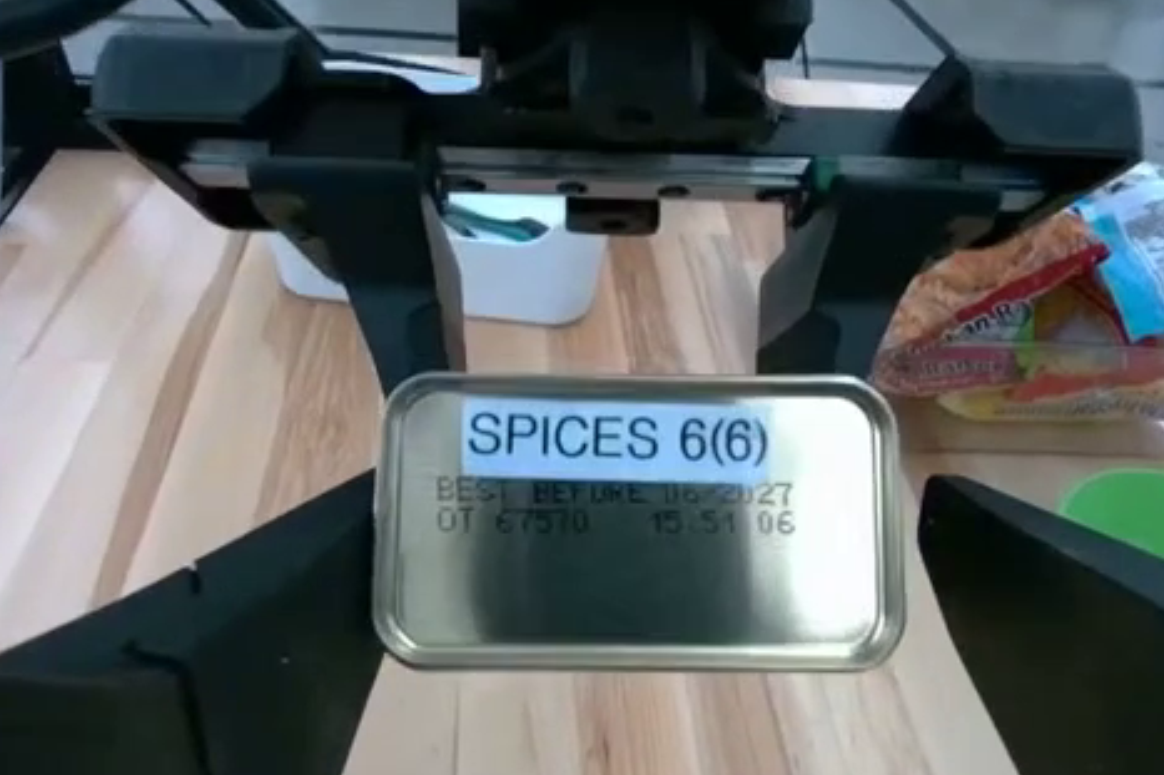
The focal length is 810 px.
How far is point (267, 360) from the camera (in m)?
0.418
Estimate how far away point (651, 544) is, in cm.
9.0
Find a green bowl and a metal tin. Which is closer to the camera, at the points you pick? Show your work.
Green bowl: pixel (1157, 512), depth ≈ 36.3 cm
Metal tin: pixel (582, 551), depth ≈ 8.9 cm
Compare the depths: 8.9 < 36.3
Closer to the camera: metal tin
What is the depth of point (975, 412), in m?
0.418
